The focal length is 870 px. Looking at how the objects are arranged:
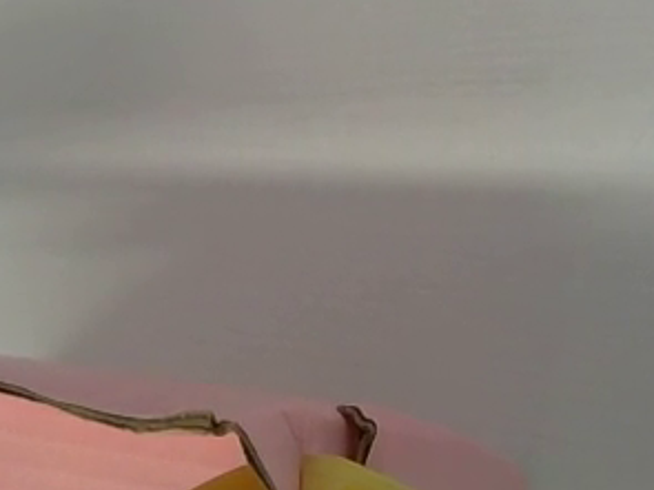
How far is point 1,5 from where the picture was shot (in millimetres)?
349

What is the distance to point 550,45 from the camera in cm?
24.1

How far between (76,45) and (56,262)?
0.09 meters

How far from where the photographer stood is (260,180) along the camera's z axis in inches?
10.27

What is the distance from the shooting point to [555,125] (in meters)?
0.23

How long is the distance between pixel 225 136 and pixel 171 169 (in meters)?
0.02

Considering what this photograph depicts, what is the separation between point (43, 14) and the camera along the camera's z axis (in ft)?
1.10

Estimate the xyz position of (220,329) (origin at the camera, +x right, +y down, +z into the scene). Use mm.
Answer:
(-30, 23, 245)

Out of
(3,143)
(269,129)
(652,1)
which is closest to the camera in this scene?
(652,1)

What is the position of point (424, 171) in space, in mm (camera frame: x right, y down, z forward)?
(27, -21, 240)

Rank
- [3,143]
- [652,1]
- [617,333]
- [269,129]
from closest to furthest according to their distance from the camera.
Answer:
[617,333]
[652,1]
[269,129]
[3,143]

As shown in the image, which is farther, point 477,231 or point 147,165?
point 147,165

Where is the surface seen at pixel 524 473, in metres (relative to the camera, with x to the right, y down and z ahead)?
(0.044, 0.050, 0.200)

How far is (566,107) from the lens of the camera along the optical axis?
232 mm

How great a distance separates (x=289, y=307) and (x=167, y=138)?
79 millimetres

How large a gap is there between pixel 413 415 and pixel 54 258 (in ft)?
0.43

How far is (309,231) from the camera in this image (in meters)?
0.25

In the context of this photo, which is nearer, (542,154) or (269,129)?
(542,154)

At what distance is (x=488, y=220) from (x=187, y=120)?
0.11 m

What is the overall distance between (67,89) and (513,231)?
0.576ft

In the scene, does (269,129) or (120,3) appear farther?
(120,3)

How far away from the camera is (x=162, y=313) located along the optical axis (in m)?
0.25

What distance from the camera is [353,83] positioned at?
0.860ft
